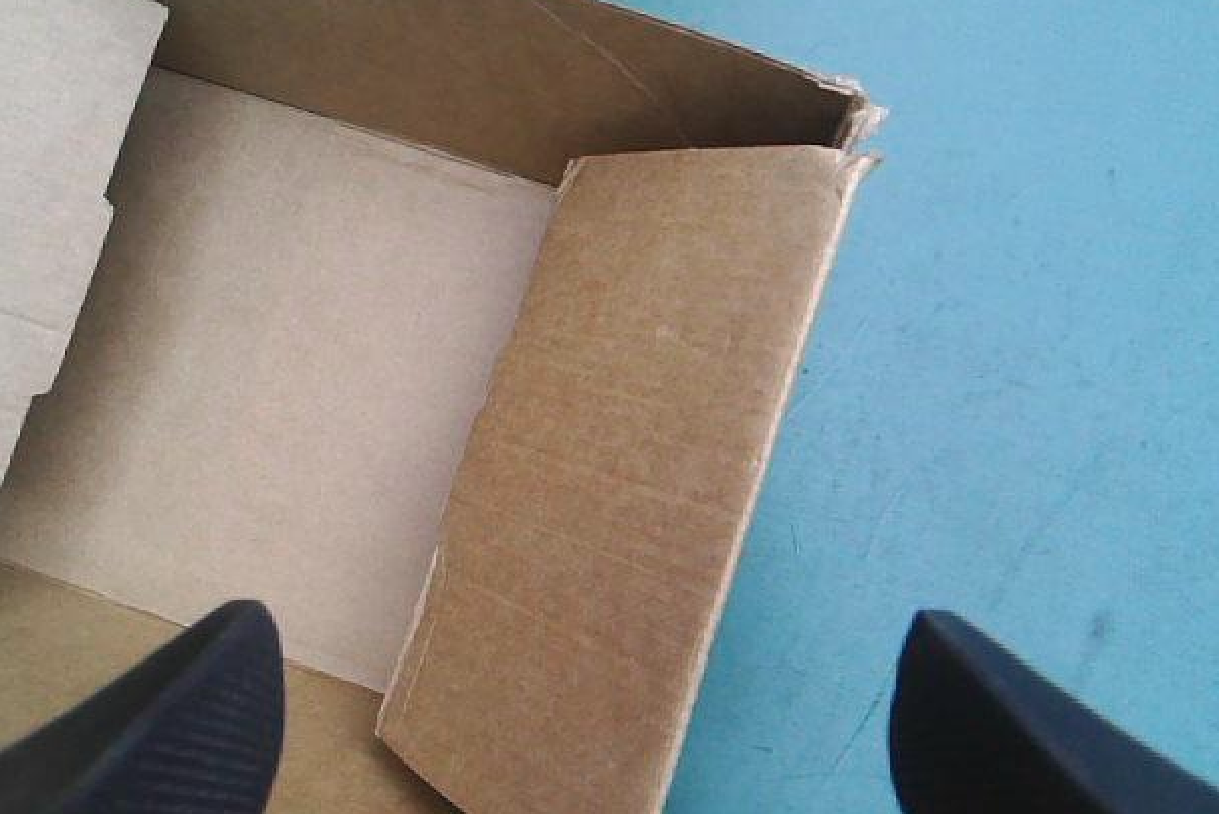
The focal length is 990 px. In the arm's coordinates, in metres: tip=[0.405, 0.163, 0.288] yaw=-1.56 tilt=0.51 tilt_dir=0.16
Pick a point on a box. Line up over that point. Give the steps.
Box: pixel (447, 320)
Going straight down, the gripper lands at: (627, 600)
Gap right in the picture ≈ -0.062 m
Gap up in the picture ≈ 0.092 m
Picture right, in the arm's axes = (cos(yaw), sin(yaw)) = (cos(-1.56), sin(-1.56)) = (0.011, -1.000)
Picture up, in the arm's axes = (-sin(yaw), cos(yaw)) = (1.000, 0.011)
Move = gap right * picture right + gap up * picture up = -0.062 * (0.011, -1.000) + 0.092 * (1.000, 0.011) = (0.091, 0.063) m
Target = tip + move = (0.405, 0.163) + (0.091, 0.063) = (0.496, 0.226) m
Length of the move = sqrt(0.091^2 + 0.063^2) = 0.111 m
Already lined up (within 0.02 m)? 0.111 >= 0.02, so no
